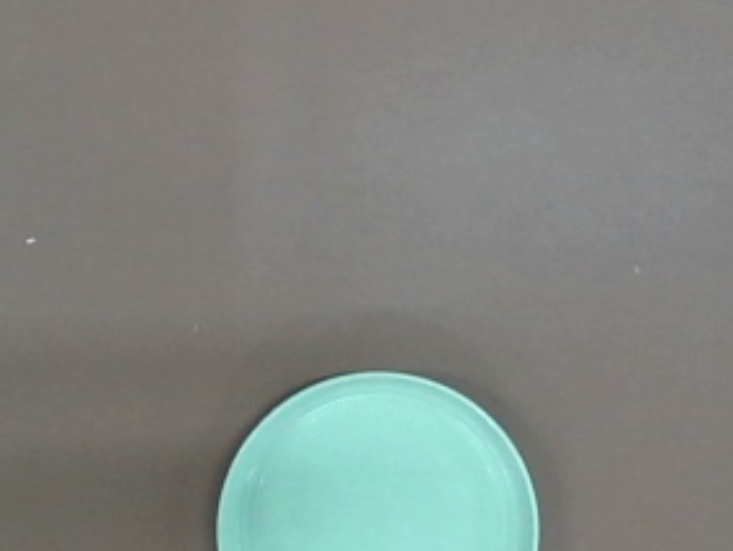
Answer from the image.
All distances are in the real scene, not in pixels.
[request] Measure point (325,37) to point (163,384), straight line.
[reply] 24.4 cm.
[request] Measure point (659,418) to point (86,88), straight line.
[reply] 42.2 cm.
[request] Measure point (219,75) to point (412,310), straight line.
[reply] 19.3 cm.
